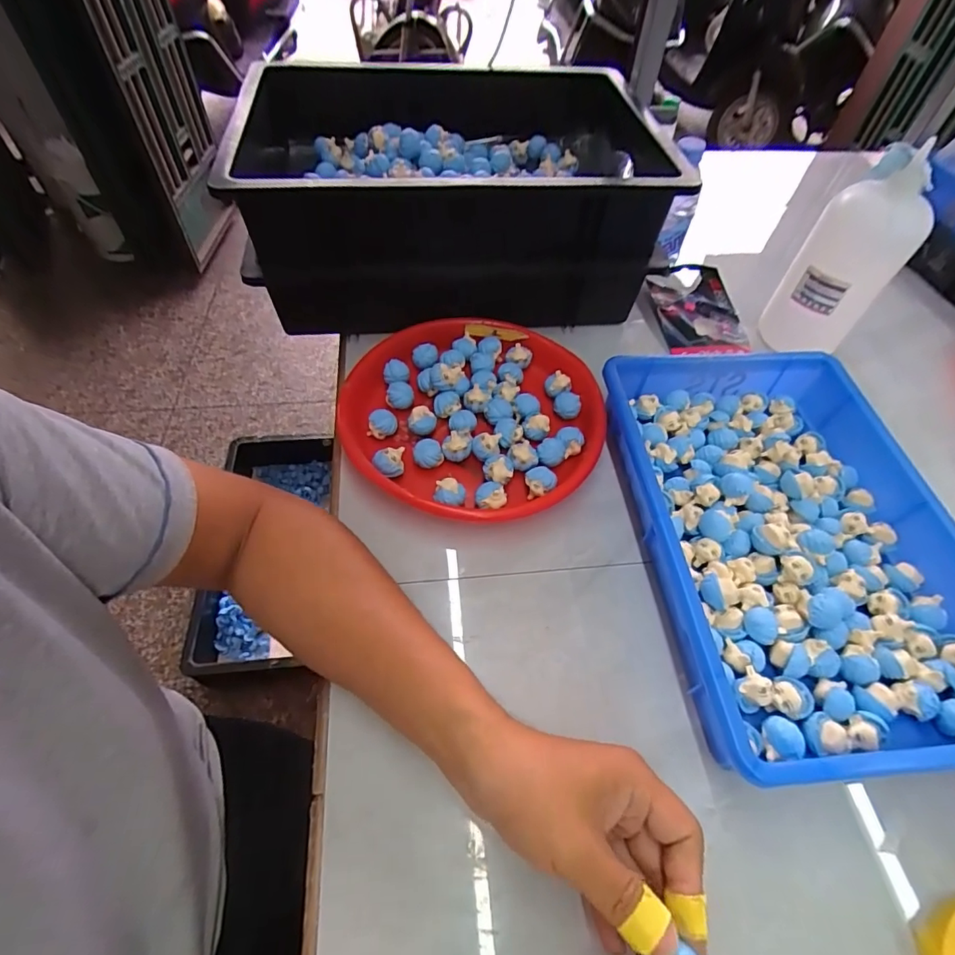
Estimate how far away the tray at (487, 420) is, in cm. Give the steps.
Endpoints: (336, 420), (605, 420)
Actual size ≈ 27.1 cm
Size in the image = 605 - 336 = 269 px
Focal length ≈ 500 px
Distance from the camera = focal length · actual size / size in the image = 500 · 27.1 / 269 = 50.4 cm
